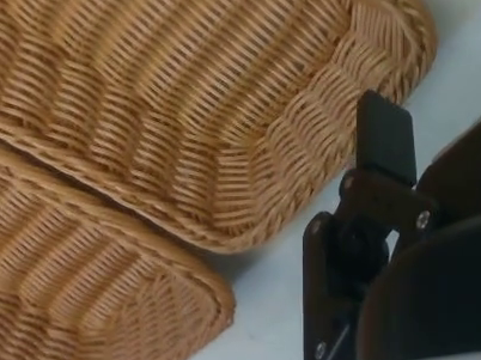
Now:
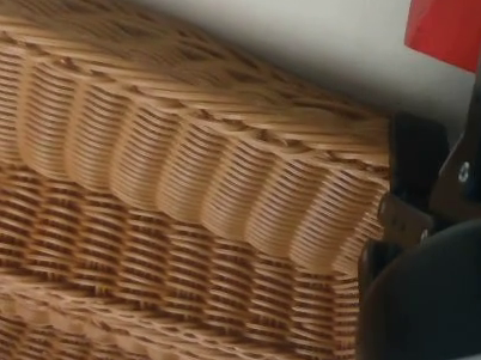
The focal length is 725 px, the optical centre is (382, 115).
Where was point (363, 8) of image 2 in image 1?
out of view
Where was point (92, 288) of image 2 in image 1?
out of view
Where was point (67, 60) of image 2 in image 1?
out of view
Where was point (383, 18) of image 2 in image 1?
out of view
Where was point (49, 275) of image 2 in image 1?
out of view
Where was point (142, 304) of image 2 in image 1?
[26, 121]
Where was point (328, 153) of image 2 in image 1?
out of view
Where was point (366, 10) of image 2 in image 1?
out of view
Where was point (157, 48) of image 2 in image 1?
out of view
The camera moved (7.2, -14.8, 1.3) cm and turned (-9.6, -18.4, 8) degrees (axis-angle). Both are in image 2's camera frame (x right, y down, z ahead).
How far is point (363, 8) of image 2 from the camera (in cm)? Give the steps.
In image 1: out of view, so can't triangulate
Estimated depth ≈ 30.2 cm
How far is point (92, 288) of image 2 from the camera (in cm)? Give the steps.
In image 1: out of view, so can't triangulate
Estimated depth ≈ 39.0 cm
